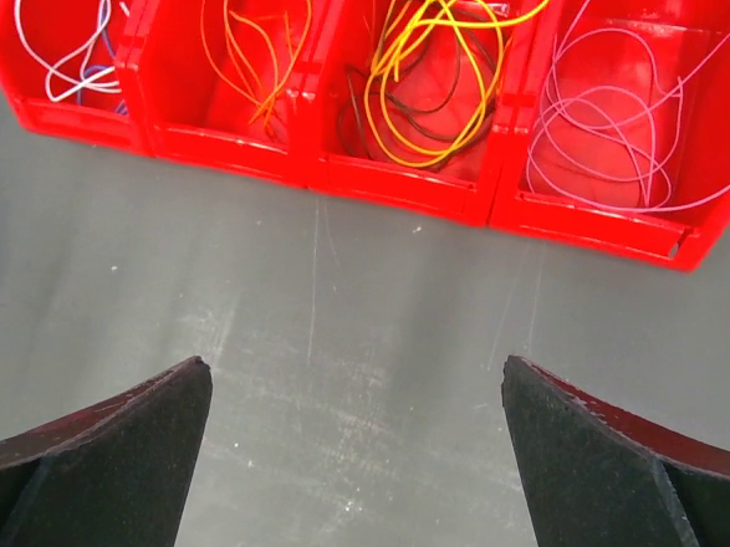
Prompt: What's the left-right separation from the fingertips to the red tray at <723, 136>? No need to be exact.
Response: right: 197 mm

Prompt: How far is the red tray at <723, 136> from me, looking through this camera? No need to be exact.
Response: 261 mm

